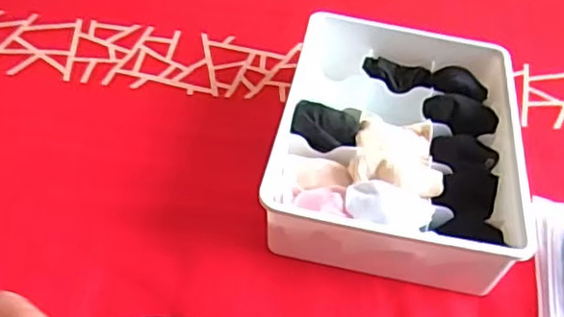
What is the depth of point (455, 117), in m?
0.577
